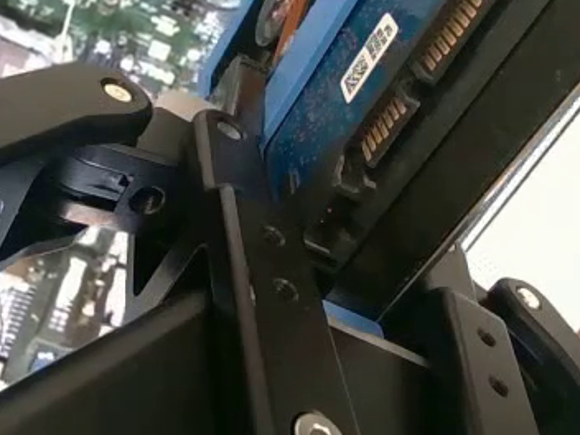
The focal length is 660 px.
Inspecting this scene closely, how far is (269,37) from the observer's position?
15.5 centimetres

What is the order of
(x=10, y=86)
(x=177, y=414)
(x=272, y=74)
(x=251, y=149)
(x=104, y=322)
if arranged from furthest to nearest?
(x=104, y=322)
(x=272, y=74)
(x=251, y=149)
(x=10, y=86)
(x=177, y=414)

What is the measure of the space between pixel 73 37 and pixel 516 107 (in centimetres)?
44.3

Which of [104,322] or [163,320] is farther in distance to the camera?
[104,322]

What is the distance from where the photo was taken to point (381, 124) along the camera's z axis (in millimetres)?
103

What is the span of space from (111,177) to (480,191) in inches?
2.27

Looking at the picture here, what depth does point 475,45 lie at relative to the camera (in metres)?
0.091

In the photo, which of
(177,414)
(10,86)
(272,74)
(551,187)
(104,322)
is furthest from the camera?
(551,187)

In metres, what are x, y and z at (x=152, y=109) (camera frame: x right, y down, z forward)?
(-0.024, -0.019, 0.110)

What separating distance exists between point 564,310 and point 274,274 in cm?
68.5

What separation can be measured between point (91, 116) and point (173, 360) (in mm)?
40

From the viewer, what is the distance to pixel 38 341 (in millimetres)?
509

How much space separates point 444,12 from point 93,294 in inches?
20.34

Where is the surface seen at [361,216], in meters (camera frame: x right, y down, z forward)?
(0.012, 0.000, 0.106)

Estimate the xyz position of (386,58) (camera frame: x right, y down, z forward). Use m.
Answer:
(0.015, -0.025, 0.102)

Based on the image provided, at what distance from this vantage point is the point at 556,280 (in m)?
0.672

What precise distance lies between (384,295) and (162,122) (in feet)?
0.162

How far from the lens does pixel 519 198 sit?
1.993 feet

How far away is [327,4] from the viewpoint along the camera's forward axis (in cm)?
12.3

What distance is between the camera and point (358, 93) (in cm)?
10.6

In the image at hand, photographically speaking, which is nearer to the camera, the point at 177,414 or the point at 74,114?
the point at 177,414

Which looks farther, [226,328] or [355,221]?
[355,221]

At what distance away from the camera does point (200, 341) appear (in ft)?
0.265
